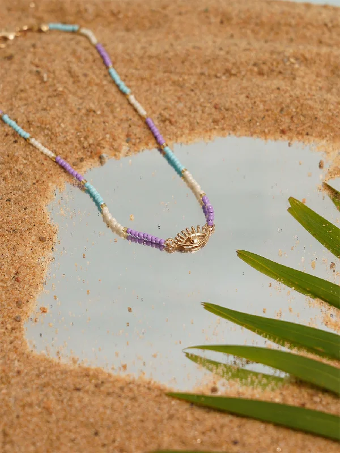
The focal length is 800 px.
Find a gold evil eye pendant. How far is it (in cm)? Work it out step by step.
Location: (190, 239)
Opposite edges: (165, 249), (214, 230)
Size in the image = √((214 − 165)² + (249 − 230)²) = 53 px
Real size ≈ 2.0 cm
Depth = focal length × real size / size in the image = 800 × 2.0 / 53 = 30.2 cm
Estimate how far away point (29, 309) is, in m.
0.285
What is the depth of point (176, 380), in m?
0.267
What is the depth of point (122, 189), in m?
0.324
